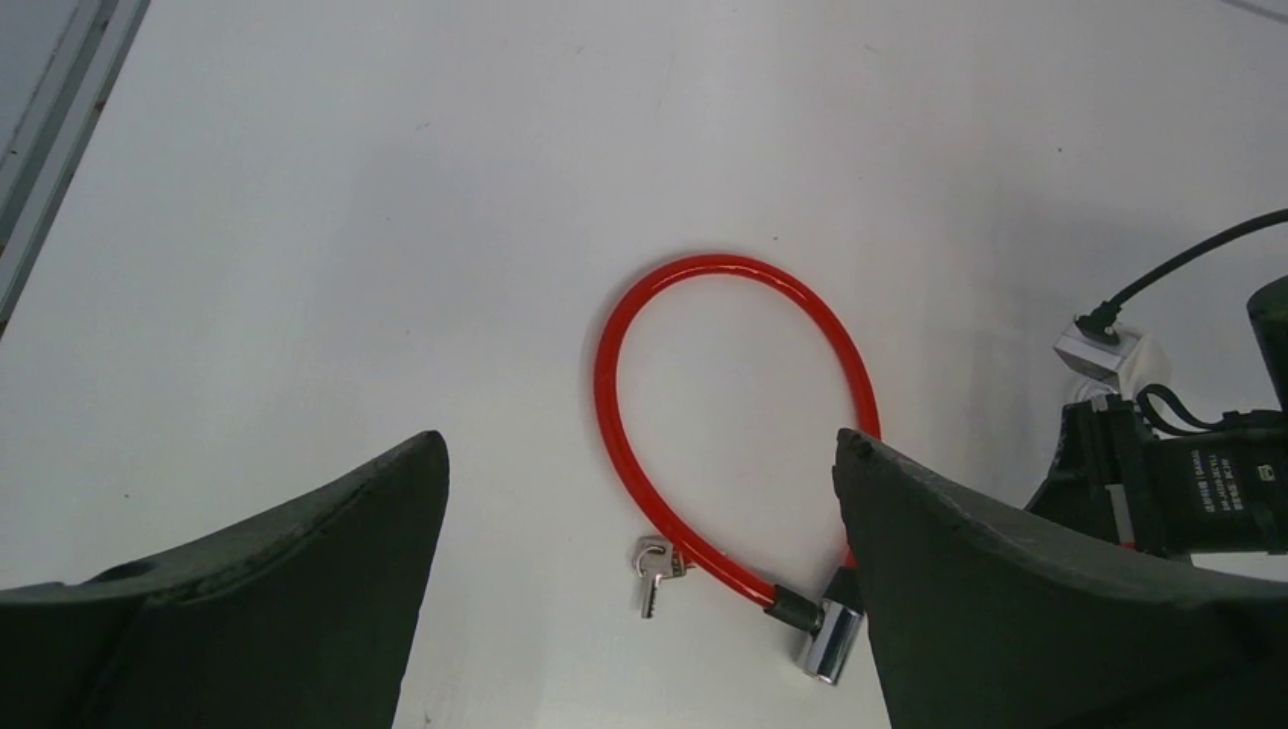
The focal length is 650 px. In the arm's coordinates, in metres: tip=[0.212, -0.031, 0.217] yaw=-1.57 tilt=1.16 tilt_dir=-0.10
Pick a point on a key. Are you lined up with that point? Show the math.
Key: at (659, 562)
Spot straight below the gripper: (555, 503)
Gap right in the image ≈ 0.055 m
Gap up in the image ≈ -0.032 m
Image right, in the arm's axes = (cos(yaw), sin(yaw)) = (cos(-1.57), sin(-1.57)) = (0.001, -1.000)
Image up, in the arm's axes = (-sin(yaw), cos(yaw)) = (1.000, 0.001)
Move = gap right · image right + gap up · image up = 0.055 · (0.001, -1.000) + (-0.032) · (1.000, 0.001) = (-0.032, -0.055) m
Goal = tip + move = (0.212, -0.031) + (-0.032, -0.055) = (0.180, -0.086) m
Length of the move = √((-0.032)² + (-0.055)²) = 0.064 m
Lined up (within 0.02 m)? 0.064 ≥ 0.02, so no
